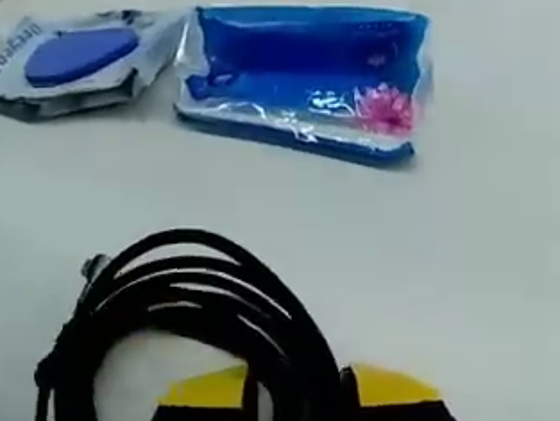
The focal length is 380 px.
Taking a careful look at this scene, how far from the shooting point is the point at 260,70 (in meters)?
0.203

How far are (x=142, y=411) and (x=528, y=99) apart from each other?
0.878 ft

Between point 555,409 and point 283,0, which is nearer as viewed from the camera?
point 555,409

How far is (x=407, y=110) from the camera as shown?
183 mm

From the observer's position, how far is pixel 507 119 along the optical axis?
189 millimetres

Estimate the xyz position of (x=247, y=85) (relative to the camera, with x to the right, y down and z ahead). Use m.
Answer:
(-0.018, -0.069, 0.200)

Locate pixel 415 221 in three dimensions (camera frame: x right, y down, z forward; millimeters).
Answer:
(58, 5, 154)

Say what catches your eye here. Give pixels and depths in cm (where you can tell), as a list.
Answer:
- cable (188,359)
- blue packet (301,77): 19.8 cm
- disc packet (59,60): 23.9 cm

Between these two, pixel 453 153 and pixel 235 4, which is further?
pixel 235 4

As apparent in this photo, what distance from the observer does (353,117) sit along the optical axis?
18.2cm

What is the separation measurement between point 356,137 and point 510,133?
0.305 feet

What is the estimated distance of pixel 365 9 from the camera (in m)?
0.175

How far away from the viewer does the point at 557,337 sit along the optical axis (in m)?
0.116

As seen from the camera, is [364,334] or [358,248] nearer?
[364,334]

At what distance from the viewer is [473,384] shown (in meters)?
0.112

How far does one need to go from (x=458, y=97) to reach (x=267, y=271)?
15.6cm

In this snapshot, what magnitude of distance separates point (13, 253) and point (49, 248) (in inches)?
0.98

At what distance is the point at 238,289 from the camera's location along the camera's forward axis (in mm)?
131
